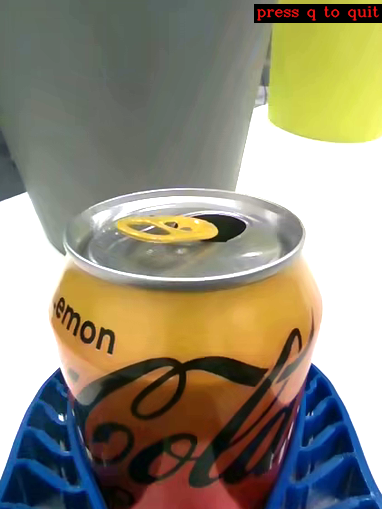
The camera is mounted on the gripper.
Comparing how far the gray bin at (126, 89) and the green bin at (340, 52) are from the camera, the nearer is the gray bin.
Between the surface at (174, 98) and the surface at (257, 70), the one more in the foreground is the surface at (174, 98).
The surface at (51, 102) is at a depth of 17.1 cm.
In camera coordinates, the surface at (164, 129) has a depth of 18.5 cm.
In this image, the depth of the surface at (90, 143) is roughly 18.5 cm.
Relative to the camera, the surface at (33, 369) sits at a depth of 19.4 cm.
